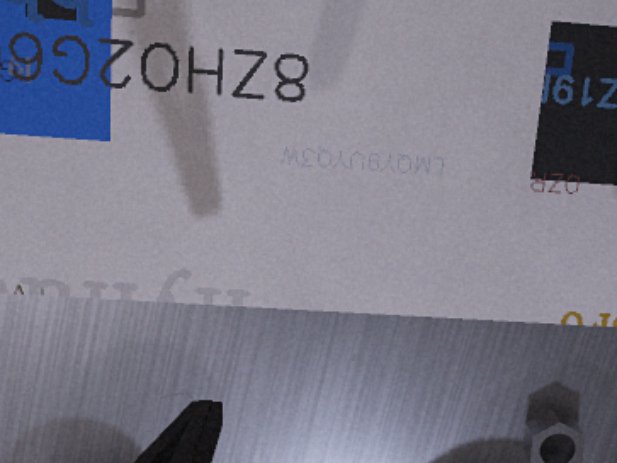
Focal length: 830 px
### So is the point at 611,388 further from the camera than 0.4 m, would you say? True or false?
False

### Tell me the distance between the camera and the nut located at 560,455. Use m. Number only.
0.202

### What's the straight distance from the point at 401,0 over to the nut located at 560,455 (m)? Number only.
0.116

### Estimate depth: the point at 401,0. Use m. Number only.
0.174

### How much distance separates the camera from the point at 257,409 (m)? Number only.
0.202

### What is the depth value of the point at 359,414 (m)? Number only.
0.203

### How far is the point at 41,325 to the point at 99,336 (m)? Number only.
0.013

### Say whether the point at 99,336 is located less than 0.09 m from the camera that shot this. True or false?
False

